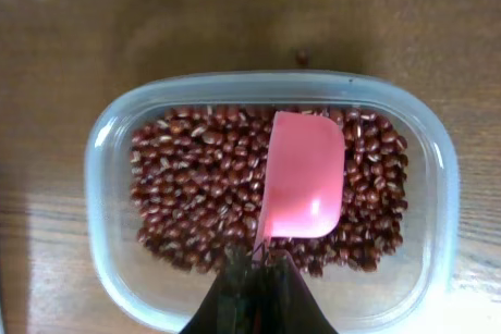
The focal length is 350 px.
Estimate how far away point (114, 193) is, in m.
0.170
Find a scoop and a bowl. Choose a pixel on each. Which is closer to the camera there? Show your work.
Scoop: at (304, 180), depth ≈ 11.7 cm
Bowl: at (376, 301), depth ≈ 22.2 cm
Comparison: 11.7 < 22.2
Closer to the camera: scoop
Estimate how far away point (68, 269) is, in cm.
25.8
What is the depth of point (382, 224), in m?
0.177
